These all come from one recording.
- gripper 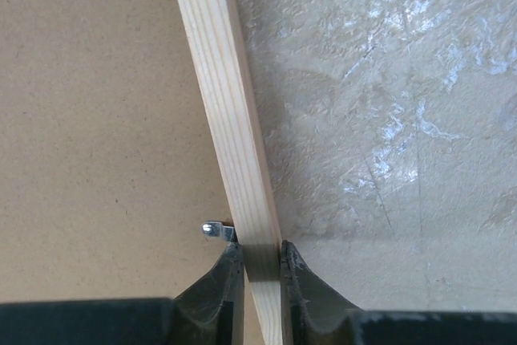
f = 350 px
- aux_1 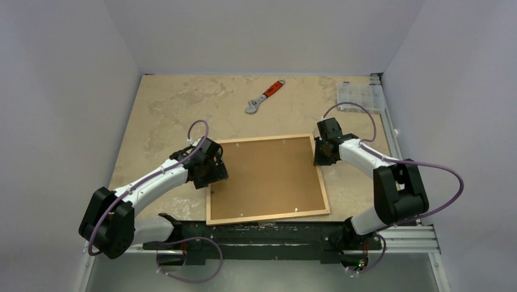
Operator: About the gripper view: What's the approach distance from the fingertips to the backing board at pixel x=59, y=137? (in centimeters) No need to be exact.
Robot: 3 centimetres ahead.
